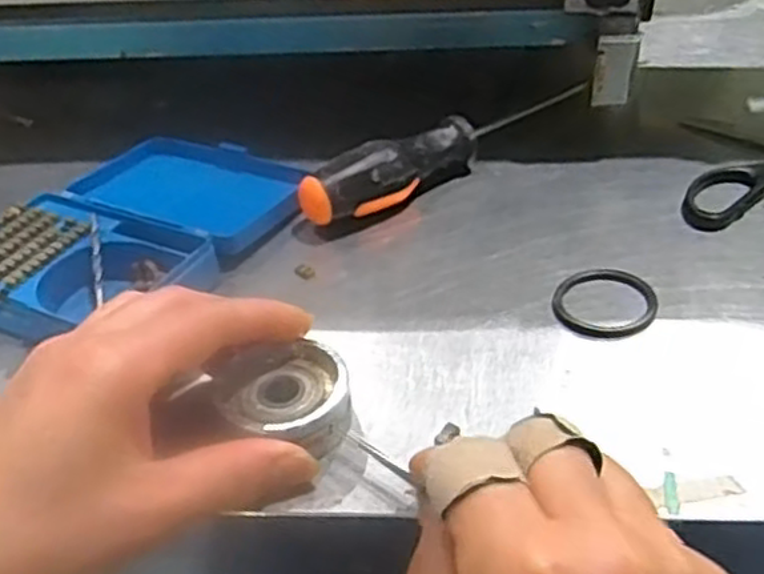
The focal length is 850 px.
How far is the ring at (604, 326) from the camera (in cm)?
34.9
